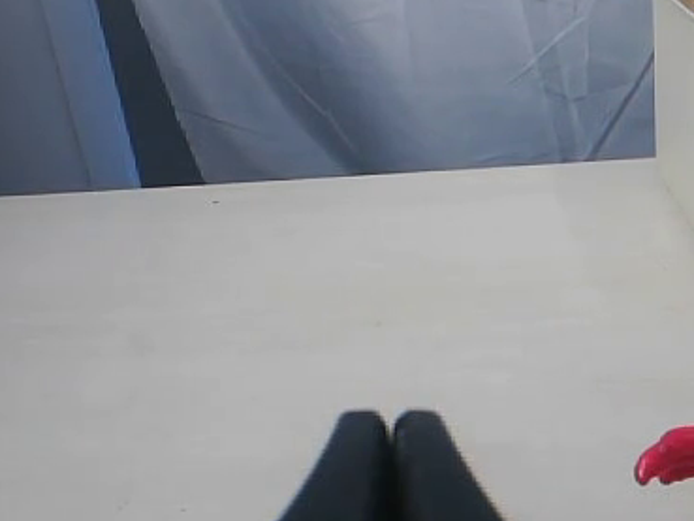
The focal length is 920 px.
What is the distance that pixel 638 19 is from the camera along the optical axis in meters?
0.794

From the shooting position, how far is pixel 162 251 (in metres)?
0.650

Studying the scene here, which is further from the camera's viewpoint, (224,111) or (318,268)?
(224,111)

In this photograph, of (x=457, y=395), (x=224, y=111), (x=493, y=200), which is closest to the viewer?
(x=457, y=395)

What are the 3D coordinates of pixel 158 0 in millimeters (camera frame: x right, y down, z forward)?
(-187, -259, 928)

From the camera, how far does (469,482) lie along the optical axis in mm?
96

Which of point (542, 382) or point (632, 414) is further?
point (542, 382)

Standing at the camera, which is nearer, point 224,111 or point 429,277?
point 429,277

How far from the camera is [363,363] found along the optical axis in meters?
0.504

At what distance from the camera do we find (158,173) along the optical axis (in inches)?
42.96

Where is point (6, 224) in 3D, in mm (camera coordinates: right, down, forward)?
(-258, -28, 720)

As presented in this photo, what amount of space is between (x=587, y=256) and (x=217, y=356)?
23.7 centimetres

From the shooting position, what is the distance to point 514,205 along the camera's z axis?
0.652 meters

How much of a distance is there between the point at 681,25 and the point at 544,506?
29.2cm

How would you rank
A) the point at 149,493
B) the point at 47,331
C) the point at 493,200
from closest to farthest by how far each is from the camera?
1. the point at 149,493
2. the point at 47,331
3. the point at 493,200

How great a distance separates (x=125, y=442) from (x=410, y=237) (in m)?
0.242

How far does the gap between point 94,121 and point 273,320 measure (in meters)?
0.635

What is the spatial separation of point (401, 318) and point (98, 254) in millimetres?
239

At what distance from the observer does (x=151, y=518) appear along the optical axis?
1.389 feet

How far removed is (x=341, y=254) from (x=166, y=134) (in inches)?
19.65

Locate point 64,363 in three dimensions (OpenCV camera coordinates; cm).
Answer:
(-16.1, 5.9, 54.1)

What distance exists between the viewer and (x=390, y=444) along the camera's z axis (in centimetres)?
10.6

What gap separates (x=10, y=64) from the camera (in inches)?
41.54
